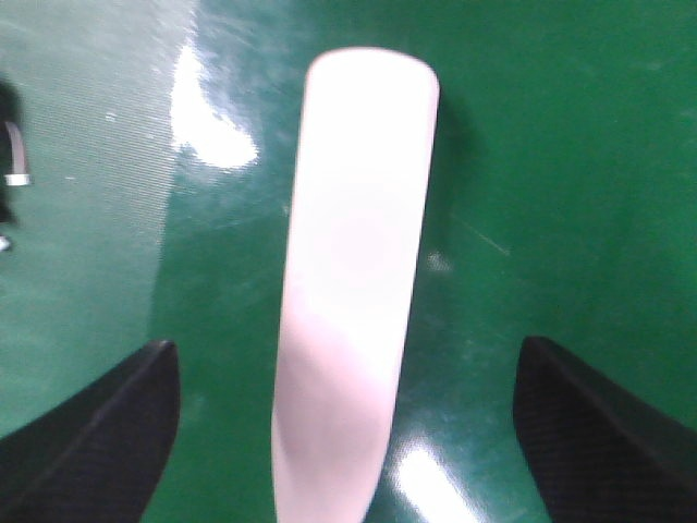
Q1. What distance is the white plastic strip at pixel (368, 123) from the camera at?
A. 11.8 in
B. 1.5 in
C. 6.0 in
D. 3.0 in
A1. C.

